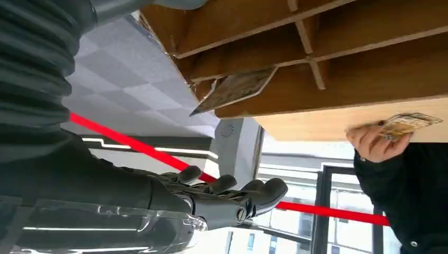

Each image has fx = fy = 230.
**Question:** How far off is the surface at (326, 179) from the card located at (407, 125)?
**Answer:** 3254 millimetres

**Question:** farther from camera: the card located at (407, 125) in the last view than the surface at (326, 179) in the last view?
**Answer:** No

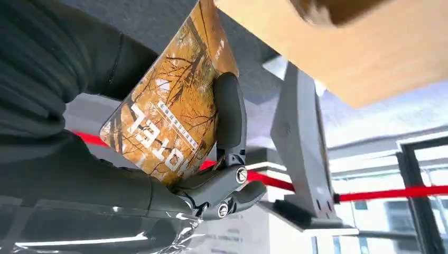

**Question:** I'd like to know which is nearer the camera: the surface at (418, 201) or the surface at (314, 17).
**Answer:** The surface at (314, 17)

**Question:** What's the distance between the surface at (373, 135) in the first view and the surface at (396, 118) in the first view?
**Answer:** 52 millimetres

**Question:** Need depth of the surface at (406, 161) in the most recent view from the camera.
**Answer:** 2895 millimetres

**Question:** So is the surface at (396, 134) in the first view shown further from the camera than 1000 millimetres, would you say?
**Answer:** No

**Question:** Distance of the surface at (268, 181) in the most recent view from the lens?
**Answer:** 1092 millimetres

